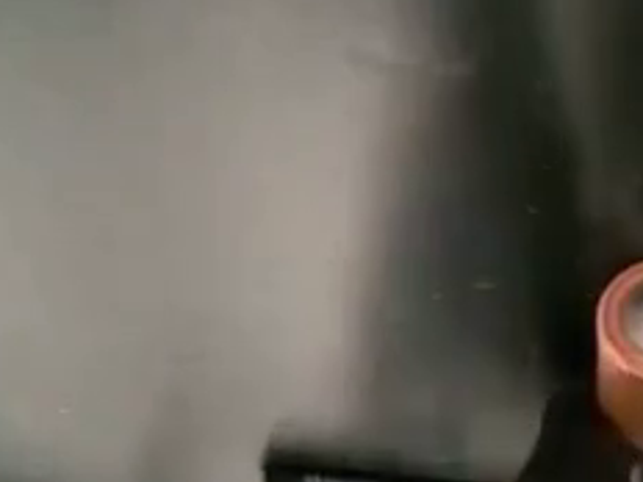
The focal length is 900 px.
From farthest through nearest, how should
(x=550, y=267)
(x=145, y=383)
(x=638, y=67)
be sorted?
(x=145, y=383) > (x=550, y=267) > (x=638, y=67)

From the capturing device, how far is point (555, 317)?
0.10 meters

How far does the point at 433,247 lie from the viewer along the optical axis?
8.9 centimetres

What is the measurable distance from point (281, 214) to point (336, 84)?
0.02 m

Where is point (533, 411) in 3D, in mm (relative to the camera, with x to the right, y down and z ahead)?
(26, 21, 111)

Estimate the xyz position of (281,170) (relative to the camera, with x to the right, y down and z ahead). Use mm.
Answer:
(-3, -6, 82)

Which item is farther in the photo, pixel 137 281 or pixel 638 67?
pixel 137 281

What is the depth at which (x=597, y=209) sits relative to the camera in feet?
0.27

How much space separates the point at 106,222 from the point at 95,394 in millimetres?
32

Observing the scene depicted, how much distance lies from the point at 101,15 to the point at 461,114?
1.11 inches

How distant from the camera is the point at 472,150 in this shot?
0.08 metres

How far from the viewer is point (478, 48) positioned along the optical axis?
0.231 ft

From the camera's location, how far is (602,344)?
0.278ft

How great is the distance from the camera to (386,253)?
0.296ft

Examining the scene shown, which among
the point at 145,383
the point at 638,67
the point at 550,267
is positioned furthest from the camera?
the point at 145,383

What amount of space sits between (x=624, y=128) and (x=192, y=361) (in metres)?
0.06

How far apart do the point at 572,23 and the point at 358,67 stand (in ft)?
0.06

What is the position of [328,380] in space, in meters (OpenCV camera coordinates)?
(0.001, 0.017, 0.109)

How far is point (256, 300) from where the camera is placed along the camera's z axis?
9.7 centimetres

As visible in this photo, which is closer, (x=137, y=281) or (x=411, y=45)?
(x=411, y=45)

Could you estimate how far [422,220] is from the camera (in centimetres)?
8.6

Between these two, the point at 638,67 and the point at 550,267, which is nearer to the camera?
the point at 638,67

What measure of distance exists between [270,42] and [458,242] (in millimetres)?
28
